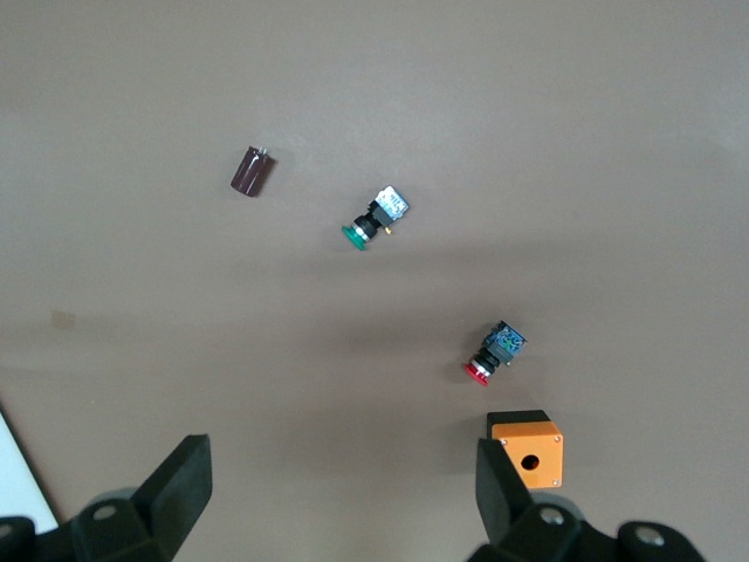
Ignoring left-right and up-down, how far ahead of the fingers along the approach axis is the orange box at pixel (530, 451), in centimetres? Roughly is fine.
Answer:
35 cm
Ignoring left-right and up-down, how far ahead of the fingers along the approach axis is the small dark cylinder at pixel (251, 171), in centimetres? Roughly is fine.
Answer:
37 cm
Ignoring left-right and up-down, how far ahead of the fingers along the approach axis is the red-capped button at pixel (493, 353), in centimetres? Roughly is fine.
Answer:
38 cm
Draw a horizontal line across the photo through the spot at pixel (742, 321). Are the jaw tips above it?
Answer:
nope
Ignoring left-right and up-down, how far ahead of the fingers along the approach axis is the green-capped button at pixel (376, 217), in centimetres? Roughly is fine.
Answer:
37 cm
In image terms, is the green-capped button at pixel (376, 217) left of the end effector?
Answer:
nope
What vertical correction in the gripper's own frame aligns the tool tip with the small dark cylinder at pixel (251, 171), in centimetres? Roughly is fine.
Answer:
14 cm up
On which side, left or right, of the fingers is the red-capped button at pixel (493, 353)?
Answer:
right
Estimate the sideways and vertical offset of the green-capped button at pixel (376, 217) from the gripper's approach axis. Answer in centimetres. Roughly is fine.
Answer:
1 cm right, 9 cm up
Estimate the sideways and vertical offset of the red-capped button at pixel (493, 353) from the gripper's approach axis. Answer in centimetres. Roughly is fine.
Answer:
16 cm right, 7 cm down
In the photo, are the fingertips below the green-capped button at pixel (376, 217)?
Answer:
yep
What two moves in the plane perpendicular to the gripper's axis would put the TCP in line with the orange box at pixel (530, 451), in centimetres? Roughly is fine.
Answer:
20 cm right, 18 cm down
